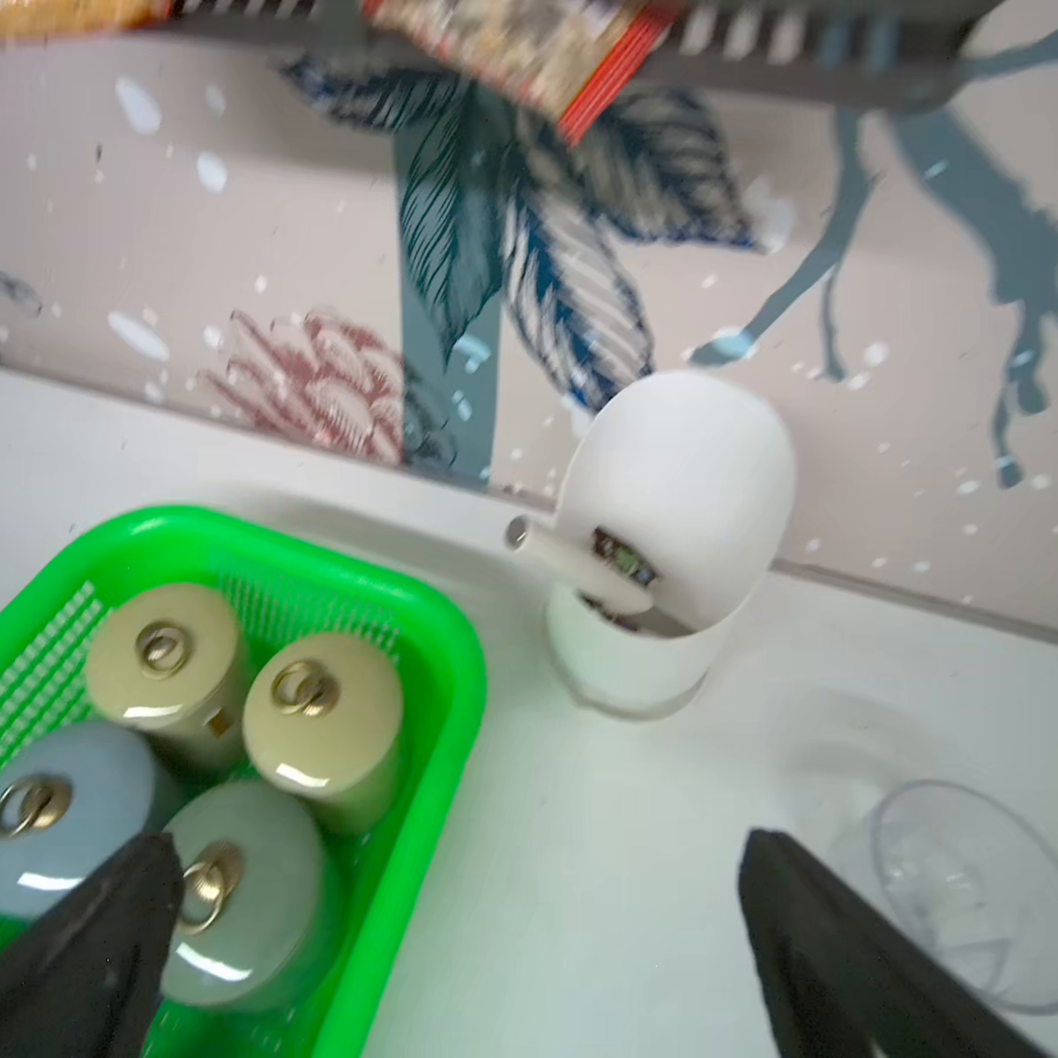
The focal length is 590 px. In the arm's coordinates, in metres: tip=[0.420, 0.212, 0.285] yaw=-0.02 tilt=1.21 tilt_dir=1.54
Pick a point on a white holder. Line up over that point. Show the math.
White holder: pixel (679, 478)
Spot straight below the gripper: (440, 1032)
Gap right in the image ~ 0.132 m
Gap up in the image ~ 0.225 m
Image right, in the arm's axes = (cos(yaw), sin(yaw)) = (cos(-0.02), sin(-0.02)) = (1.000, -0.020)
Image up, in the arm's axes = (-sin(yaw), cos(yaw)) = (0.020, 1.000)
Move = gap right * image right + gap up * image up = 0.132 * (1.000, -0.020) + 0.225 * (0.020, 1.000) = (0.137, 0.222) m
Goal = tip + move = (0.420, 0.212) + (0.137, 0.222) = (0.557, 0.434) m
Distance to move = sqrt(0.137**2 + 0.222**2) = 0.261 m
Lined up before the move (within 0.02 m)? 0.261 >= 0.02, so no
